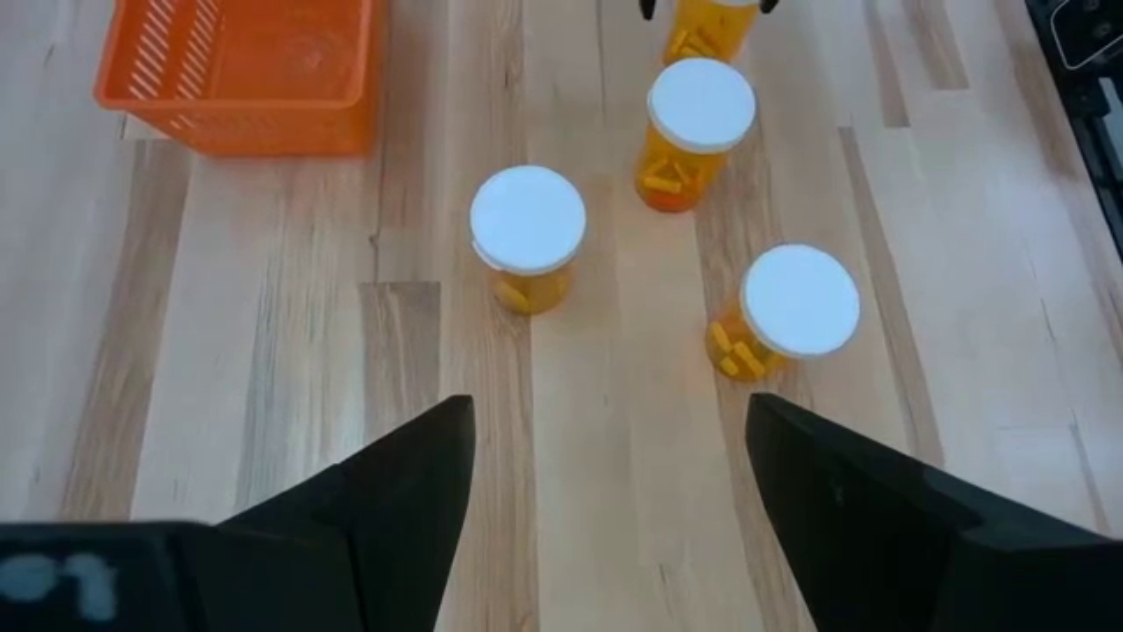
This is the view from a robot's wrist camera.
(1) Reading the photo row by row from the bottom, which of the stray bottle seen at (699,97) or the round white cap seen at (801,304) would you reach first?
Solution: The round white cap
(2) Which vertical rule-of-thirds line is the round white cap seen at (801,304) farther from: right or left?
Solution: Left
